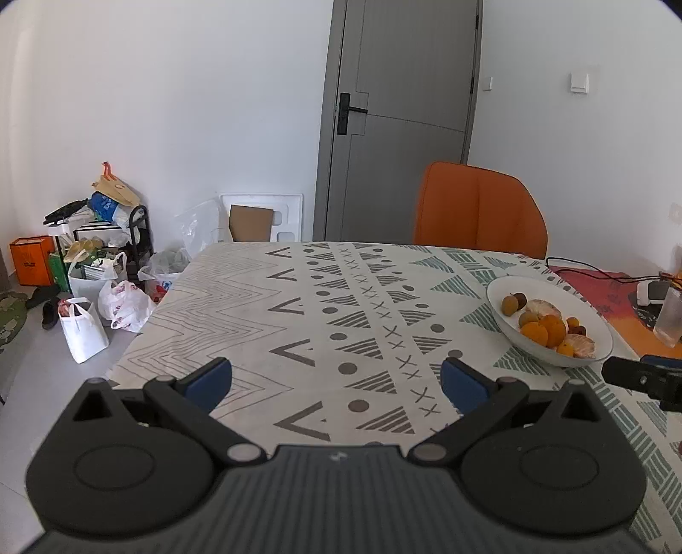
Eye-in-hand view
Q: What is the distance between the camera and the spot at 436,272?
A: Around 510 millimetres
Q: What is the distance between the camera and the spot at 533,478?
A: Around 45 millimetres
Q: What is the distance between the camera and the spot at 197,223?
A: Around 1507 millimetres
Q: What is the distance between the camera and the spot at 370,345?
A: Around 335 millimetres
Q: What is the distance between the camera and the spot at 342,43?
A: Around 1313 millimetres
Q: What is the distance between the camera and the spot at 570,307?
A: Around 400 millimetres
